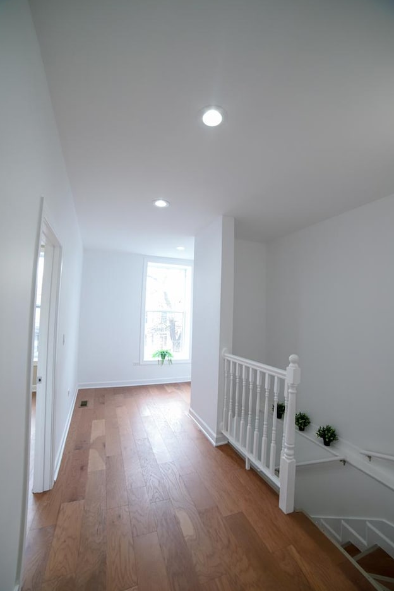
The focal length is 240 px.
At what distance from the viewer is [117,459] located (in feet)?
7.60

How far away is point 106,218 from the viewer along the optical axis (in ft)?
9.88

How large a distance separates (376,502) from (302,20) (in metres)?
3.42

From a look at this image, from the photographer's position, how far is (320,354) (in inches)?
114

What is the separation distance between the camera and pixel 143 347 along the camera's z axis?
4.76 m

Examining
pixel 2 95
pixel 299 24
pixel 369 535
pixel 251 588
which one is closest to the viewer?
pixel 2 95

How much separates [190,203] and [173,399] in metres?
3.08

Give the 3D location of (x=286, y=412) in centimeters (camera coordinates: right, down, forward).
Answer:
(68, 88, 182)

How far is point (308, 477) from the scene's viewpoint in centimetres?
276

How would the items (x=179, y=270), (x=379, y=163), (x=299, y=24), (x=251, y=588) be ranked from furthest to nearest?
(x=179, y=270) > (x=379, y=163) > (x=251, y=588) > (x=299, y=24)

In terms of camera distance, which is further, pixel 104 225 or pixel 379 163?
pixel 104 225

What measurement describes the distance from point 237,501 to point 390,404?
5.21ft

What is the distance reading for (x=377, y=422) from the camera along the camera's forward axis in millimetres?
2272

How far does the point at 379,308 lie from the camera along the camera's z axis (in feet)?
7.66

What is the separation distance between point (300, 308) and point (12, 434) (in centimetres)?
309

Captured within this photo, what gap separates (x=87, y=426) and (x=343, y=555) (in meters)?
2.70

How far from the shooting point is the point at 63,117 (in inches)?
56.8

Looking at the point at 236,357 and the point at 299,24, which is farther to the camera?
the point at 236,357

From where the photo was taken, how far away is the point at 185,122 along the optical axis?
1444mm

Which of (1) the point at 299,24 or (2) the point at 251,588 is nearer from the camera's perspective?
(1) the point at 299,24

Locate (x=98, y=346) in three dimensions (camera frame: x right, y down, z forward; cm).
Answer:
(-182, 96, 451)

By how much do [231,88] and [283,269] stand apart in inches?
104

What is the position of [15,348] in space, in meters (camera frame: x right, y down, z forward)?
(-0.76, 0.22, 1.02)
